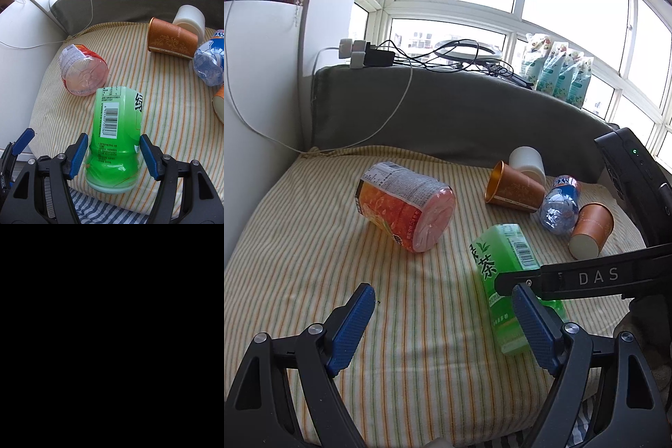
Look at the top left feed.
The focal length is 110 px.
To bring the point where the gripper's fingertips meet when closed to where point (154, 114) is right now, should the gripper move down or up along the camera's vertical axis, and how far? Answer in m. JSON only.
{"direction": "up", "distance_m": 0.029}

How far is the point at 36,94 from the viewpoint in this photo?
0.365 metres

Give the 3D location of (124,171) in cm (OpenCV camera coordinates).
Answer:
(1.3, 5.8, 9.1)

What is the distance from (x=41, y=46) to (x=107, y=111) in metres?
0.465

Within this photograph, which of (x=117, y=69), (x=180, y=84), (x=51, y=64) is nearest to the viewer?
(x=180, y=84)

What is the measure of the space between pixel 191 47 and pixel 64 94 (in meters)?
0.284

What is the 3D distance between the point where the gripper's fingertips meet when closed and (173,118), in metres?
0.089

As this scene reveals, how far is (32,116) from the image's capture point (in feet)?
1.024

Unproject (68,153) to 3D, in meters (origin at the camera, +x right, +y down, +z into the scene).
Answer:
(-0.038, 0.036, 0.083)

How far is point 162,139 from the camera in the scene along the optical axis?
0.433 ft

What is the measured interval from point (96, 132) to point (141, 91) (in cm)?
10.3

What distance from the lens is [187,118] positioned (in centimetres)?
12.4

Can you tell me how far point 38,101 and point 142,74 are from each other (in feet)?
1.119

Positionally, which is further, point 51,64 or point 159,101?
point 51,64

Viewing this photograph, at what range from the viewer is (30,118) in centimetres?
34.7

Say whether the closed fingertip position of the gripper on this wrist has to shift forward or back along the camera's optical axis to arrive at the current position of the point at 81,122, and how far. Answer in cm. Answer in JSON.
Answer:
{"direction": "forward", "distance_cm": 6.8}

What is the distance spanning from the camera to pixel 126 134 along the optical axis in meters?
0.101

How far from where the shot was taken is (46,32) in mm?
308

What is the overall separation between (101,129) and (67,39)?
19.01 inches

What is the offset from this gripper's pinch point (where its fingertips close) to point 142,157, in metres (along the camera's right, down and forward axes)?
(0.041, 0.031, 0.006)

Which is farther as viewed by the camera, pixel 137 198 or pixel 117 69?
pixel 117 69

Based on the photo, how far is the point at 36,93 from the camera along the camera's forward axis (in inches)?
14.23

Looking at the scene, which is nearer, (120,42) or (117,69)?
(117,69)

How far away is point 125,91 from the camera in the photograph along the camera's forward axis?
106 millimetres

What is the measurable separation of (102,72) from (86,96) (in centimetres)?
6.4

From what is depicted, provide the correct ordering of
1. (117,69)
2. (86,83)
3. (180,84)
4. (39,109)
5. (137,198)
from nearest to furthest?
(137,198) < (180,84) < (86,83) < (117,69) < (39,109)

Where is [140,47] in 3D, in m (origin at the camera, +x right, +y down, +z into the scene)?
(0.062, -0.142, 0.195)
